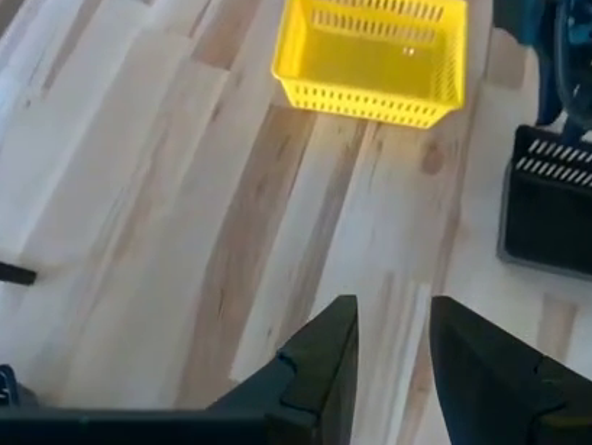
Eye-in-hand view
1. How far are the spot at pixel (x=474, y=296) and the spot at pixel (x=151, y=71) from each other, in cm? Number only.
34.1
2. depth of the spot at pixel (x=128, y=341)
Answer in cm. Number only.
36.1
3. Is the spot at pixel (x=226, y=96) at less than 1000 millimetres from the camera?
yes
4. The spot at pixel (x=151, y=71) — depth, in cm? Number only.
43.8
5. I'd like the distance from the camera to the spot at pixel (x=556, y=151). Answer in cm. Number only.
36.7
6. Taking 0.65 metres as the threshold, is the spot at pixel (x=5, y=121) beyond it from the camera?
no
